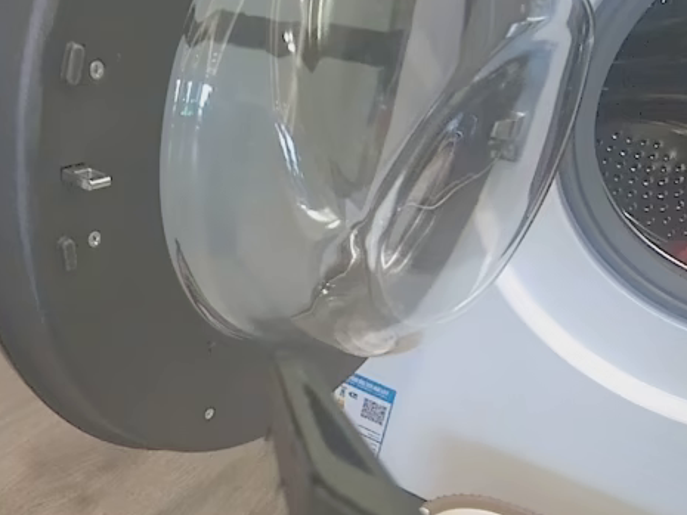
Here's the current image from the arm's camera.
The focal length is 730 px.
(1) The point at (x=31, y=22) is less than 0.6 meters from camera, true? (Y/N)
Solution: Y
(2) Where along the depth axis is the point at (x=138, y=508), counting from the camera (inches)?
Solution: 30.2 inches
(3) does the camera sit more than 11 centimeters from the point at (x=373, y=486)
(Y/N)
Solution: N
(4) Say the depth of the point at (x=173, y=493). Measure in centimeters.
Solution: 79.9 centimeters
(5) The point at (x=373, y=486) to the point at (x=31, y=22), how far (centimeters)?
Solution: 24.8 centimeters
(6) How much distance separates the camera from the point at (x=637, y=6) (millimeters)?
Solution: 602 millimeters
